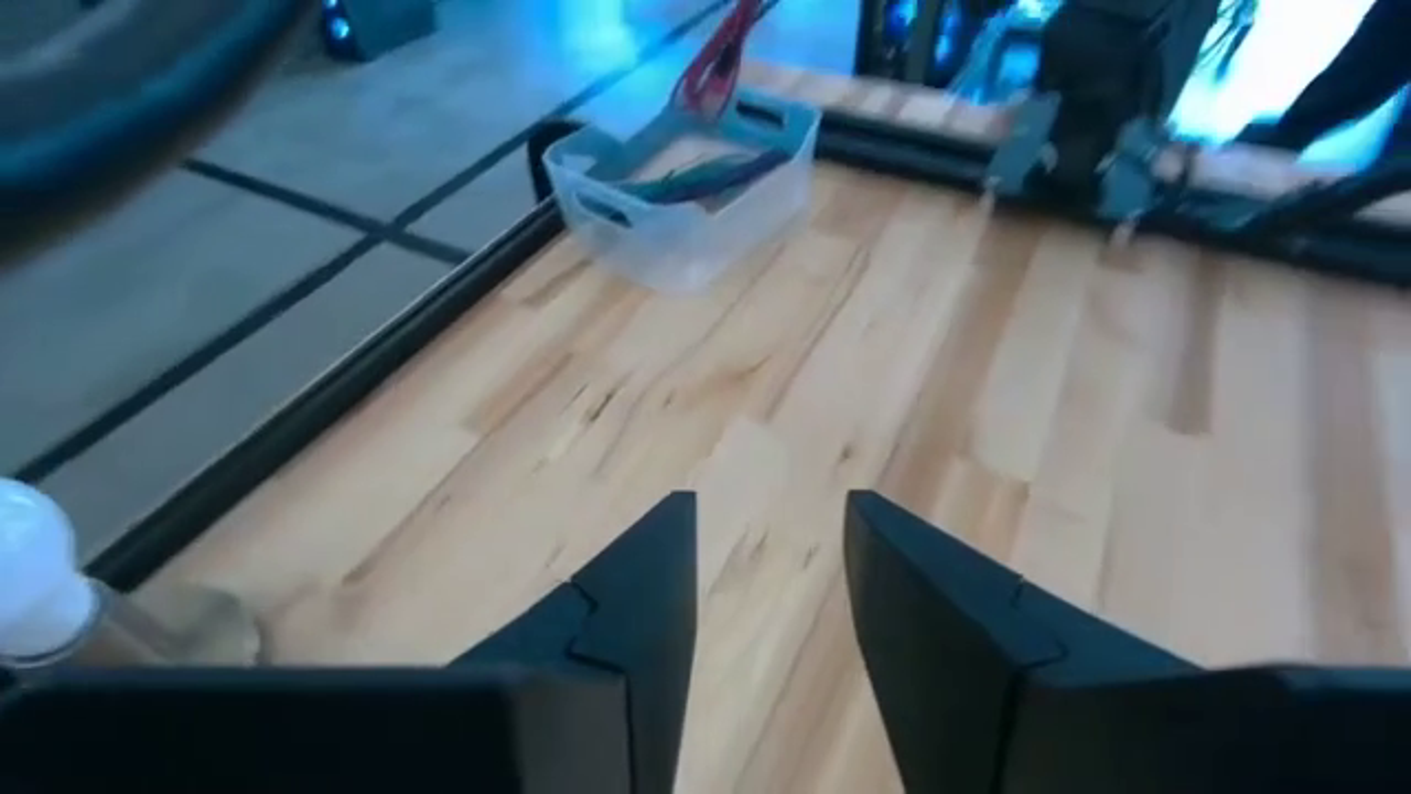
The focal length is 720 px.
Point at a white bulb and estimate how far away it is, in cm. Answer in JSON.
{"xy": [47, 592], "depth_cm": 26.5}
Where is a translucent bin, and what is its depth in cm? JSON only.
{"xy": [664, 243], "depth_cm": 50.2}
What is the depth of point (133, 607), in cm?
31.3
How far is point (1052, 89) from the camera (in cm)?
55.6
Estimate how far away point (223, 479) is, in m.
0.41
